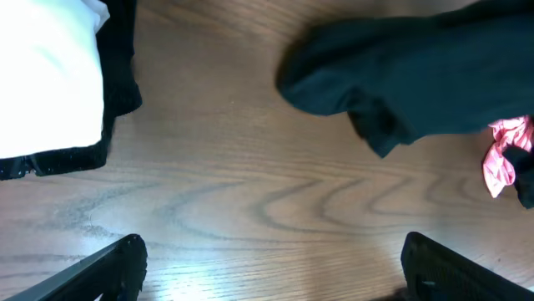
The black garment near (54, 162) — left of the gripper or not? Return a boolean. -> true
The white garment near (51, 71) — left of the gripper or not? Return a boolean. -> true
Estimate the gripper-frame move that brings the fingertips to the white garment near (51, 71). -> 14.8 cm left / 4.0 cm up / 11.7 cm forward
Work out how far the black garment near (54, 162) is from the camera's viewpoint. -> 24.9 cm
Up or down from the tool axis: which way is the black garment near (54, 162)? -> down
